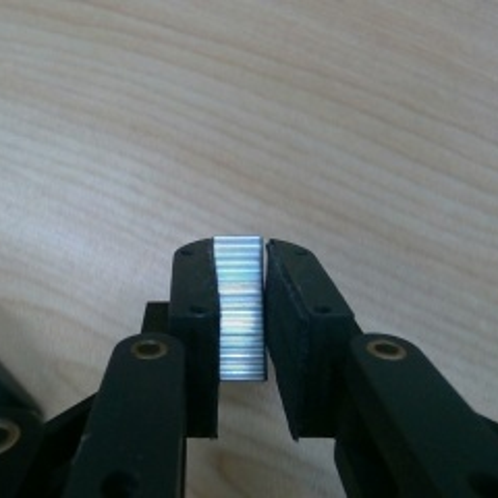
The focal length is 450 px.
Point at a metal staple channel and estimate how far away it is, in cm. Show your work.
Location: (235, 250)
Endpoints: (238, 237), (241, 380)
Apparent span = √((241 − 238)² + (380 − 237)²) = 143 px
Actual span ≈ 3.3 cm
Distance from the camera = focal length × actual span / apparent span = 450 × 3.3 / 143 = 10.4 cm
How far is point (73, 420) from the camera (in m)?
0.07
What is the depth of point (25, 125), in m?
0.15
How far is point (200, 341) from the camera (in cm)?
7.6
